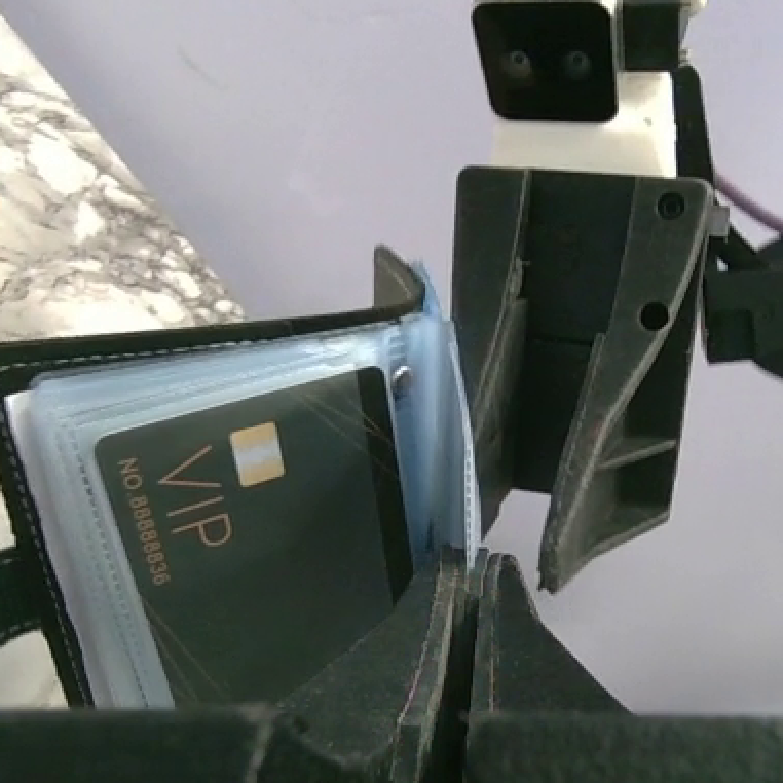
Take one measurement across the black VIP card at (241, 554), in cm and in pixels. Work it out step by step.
Physical span: about 5.6 cm
Edge pixels: (136, 582), (404, 512)
Span in pixels = sqrt((404 - 136)^2 + (582 - 512)^2) = 277 px
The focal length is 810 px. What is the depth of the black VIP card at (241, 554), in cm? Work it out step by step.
Distance = focal length * physical span / span in pixels = 810 * 5.6 / 277 = 16.4 cm
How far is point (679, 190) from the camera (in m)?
0.22
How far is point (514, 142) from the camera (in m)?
0.26
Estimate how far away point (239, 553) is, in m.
0.17
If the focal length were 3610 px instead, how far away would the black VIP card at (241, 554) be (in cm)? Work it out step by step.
Distance = focal length * physical span / span in pixels = 3610 * 5.6 / 277 = 73.0 cm
